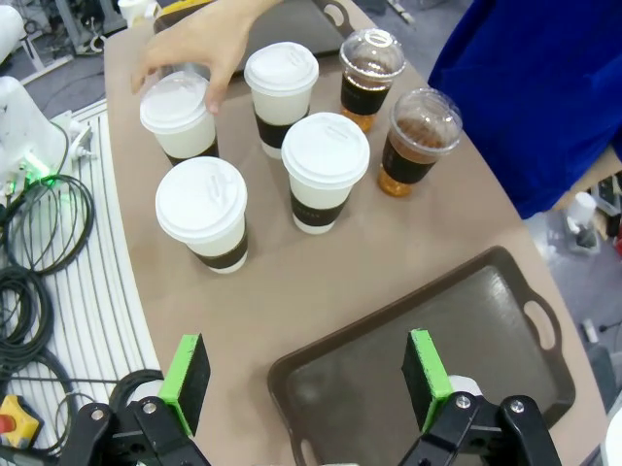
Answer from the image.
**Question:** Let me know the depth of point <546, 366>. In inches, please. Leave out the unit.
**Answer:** 16.9

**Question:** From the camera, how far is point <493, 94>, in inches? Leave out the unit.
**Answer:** 20.8

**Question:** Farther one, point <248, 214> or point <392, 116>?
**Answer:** point <248, 214>

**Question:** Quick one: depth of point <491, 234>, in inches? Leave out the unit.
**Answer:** 20.0

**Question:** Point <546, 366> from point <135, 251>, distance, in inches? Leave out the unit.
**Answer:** 24.9

